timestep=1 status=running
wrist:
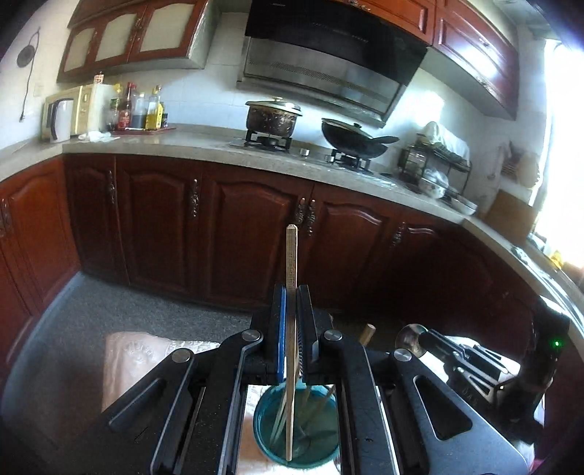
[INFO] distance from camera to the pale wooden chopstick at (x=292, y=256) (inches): 4.7
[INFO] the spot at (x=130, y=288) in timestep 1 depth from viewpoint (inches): 40.1
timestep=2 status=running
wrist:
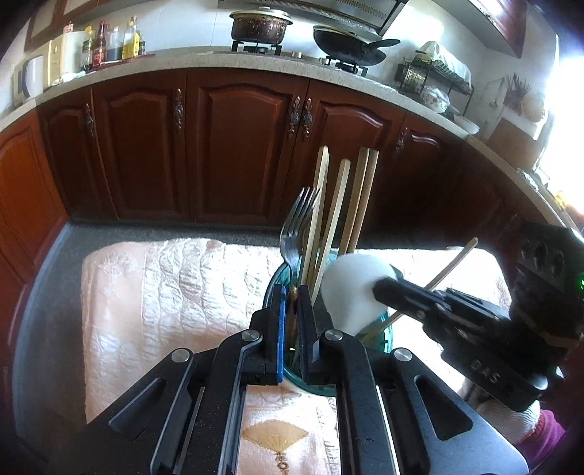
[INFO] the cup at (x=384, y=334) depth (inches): 6.4
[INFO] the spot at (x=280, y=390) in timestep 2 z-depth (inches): 8.8
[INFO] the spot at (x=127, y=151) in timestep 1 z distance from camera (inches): 25.4
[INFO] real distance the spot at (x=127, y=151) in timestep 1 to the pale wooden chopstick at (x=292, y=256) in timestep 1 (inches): 34.6
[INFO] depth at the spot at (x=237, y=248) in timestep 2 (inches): 11.4
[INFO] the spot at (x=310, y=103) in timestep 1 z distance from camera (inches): 43.8
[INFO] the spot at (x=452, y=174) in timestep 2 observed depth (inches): 33.7
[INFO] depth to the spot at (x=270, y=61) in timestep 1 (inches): 35.1
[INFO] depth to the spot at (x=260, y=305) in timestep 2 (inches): 10.8
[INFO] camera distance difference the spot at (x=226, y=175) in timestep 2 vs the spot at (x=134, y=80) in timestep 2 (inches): 14.2
